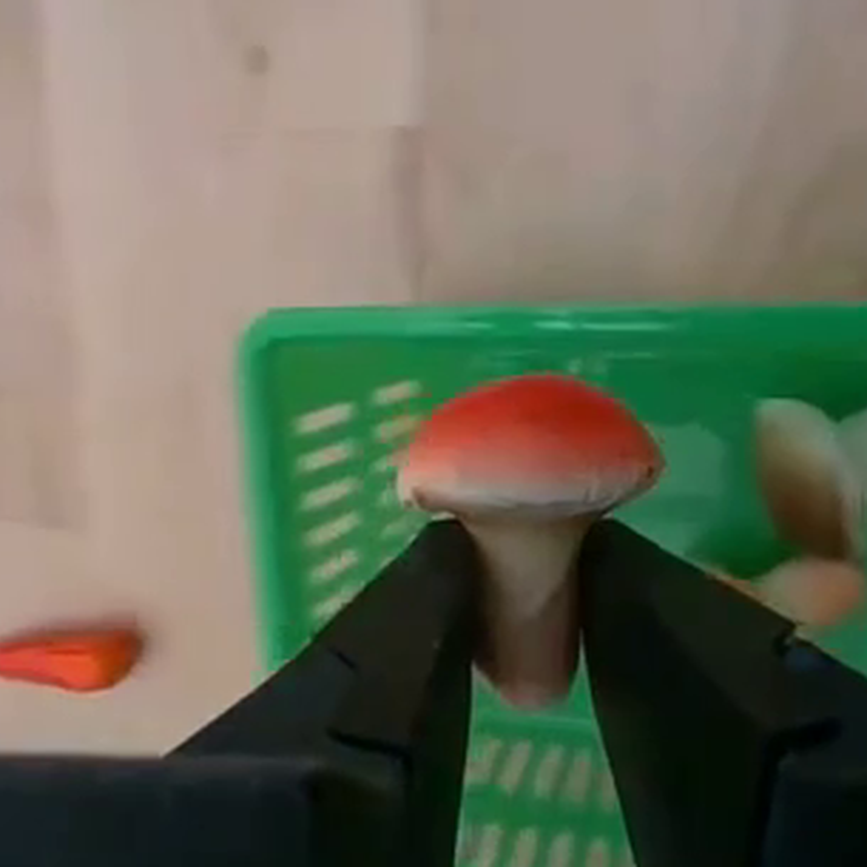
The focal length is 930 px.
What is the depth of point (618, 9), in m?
0.172
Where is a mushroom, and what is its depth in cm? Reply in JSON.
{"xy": [825, 461], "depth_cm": 15.4}
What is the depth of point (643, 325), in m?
0.126
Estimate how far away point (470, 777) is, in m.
0.197
